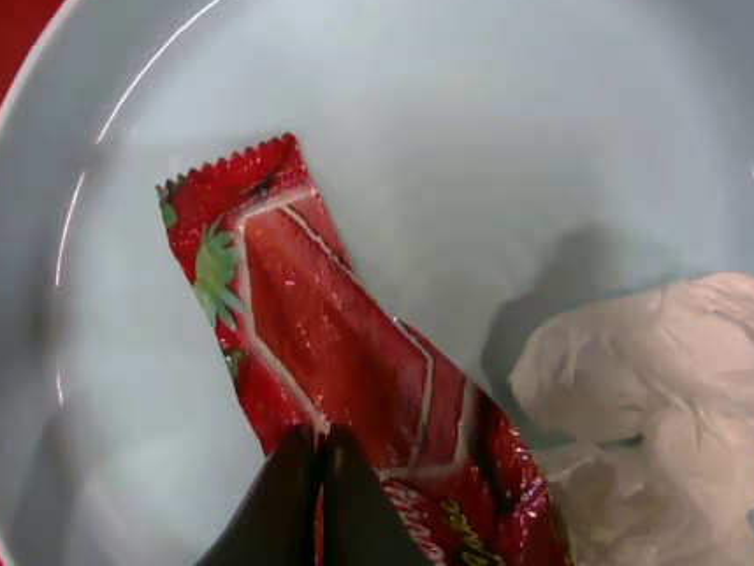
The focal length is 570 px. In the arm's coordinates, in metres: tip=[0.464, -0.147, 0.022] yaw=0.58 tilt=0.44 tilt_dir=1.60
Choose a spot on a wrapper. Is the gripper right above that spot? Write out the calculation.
Wrapper: at (324, 338)
Going straight down, the gripper lands at: (301, 419)
Gap right in the picture ≈ 0.004 m
Gap up in the picture ≈ 0.015 m
Picture right, in the arm's axes = (cos(yaw), sin(yaw)) = (cos(0.58), sin(0.58)) = (0.836, 0.548)
Picture up, in the arm's axes = (-sin(yaw), cos(yaw)) = (-0.548, 0.836)
Move = gap right · picture right + gap up · picture up = 0.004 · (0.836, 0.548) + 0.015 · (-0.548, 0.836) = (-0.005, 0.015) m
Target = tip + move = (0.464, -0.147) + (-0.005, 0.015) = (0.459, -0.132) m
Length of the move = √((-0.005)² + 0.015²) = 0.016 m
Lined up (within 0.02 m)? 0.016 < 0.02, so yes
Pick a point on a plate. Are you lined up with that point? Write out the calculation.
Plate: at (464, 111)
Going straight down, the gripper lands at: (301, 419)
Gap right in the picture ≈ 0.038 m
Gap up in the picture ≈ 0.062 m
Picture right, in the arm's axes = (cos(yaw), sin(yaw)) = (cos(0.58), sin(0.58)) = (0.836, 0.548)
Picture up, in the arm's axes = (-sin(yaw), cos(yaw)) = (-0.548, 0.836)
Move = gap right · picture right + gap up · picture up = 0.038 · (0.836, 0.548) + 0.062 · (-0.548, 0.836) = (-0.002, 0.073) m
Target = tip + move = (0.464, -0.147) + (-0.002, 0.073) = (0.462, -0.074) m
Length of the move = √((-0.002)² + 0.073²) = 0.073 m
Lined up (within 0.02 m)? 0.073 ≥ 0.02, so no
